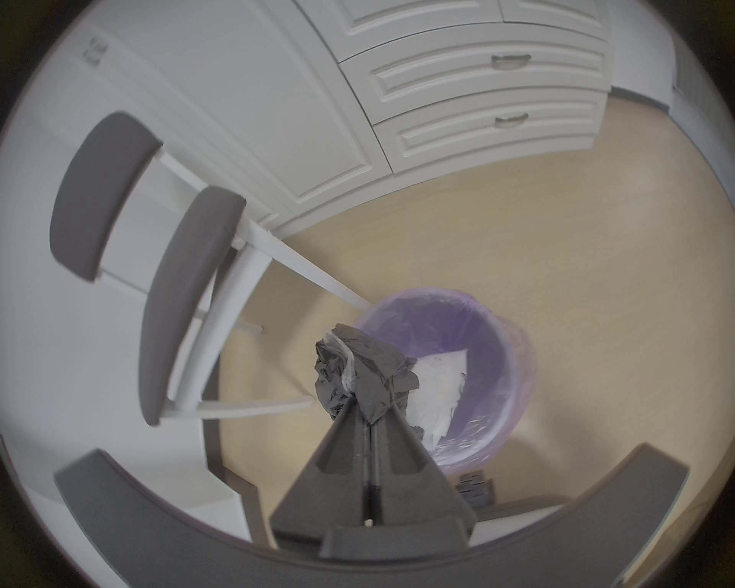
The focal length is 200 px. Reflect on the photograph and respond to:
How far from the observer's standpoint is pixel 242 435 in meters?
0.630

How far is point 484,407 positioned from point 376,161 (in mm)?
651

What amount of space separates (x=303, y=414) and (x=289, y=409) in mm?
111

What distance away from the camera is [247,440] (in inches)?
24.05

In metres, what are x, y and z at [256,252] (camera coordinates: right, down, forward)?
(-0.143, -0.054, 0.234)

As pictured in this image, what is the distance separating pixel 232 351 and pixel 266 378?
290mm

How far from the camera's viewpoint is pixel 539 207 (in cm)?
42.8

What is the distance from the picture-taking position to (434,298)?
0.824 ft

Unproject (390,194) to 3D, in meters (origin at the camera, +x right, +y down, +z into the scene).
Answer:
(0.084, -0.364, 0.676)

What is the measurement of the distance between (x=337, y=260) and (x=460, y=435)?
1.986 feet

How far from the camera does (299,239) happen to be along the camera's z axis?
81.1cm

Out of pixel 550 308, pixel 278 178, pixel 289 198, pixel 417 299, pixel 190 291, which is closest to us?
pixel 190 291

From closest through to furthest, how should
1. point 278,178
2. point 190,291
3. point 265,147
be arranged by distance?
point 190,291, point 265,147, point 278,178

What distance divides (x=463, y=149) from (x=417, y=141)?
0.495 ft

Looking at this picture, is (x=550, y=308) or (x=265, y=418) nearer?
(x=550, y=308)

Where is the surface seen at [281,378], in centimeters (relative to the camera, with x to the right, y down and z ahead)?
(-29.6, 29.0, 62.4)

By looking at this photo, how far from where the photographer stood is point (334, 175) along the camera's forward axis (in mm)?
579

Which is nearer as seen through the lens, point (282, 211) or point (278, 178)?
point (278, 178)

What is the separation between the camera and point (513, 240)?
0.443 m

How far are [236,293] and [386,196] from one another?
0.620 meters

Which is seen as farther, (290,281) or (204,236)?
(290,281)

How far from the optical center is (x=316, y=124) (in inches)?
16.22

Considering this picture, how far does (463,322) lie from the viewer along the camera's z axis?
250mm
